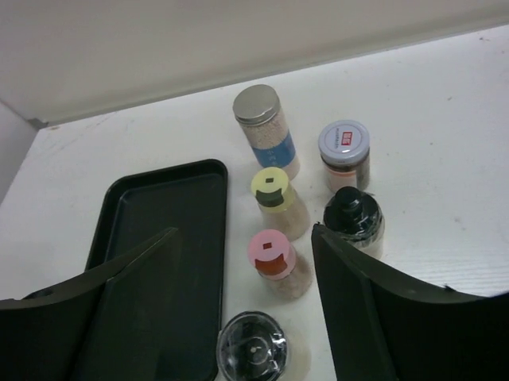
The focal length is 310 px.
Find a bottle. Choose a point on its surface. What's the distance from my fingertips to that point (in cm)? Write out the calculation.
Where the fingertips would meet: pixel (245, 233), depth: about 14.9 cm
Bottle: pixel (352, 214), depth: about 30.6 cm
Ahead = object depth - fingertip depth = 30.6 - 14.9 = 15.7 cm
Right of the fingertips: about 10.0 cm
Down from the fingertips: about 0.2 cm
Straight-line distance = sqrt(ahead^2 + right^2 + down^2) = sqrt(15.7^2 + 10.0^2 + 0.2^2) = 18.6 cm
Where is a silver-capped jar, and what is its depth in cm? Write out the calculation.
Pixel: (257, 106)
Edge pixels: (248, 140), (287, 127)
Size in pixels = sqrt((287 - 248)^2 + (140 - 127)^2) = 41 px
Actual size: about 5.4 cm
Distance from the camera = focal length * actual size / size in pixels = 310 * 5.4 / 41 = 40.8 cm
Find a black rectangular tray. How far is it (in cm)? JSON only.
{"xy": [183, 198], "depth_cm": 53.8}
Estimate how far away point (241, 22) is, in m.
0.56
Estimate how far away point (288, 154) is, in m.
0.44
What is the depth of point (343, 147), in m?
0.38
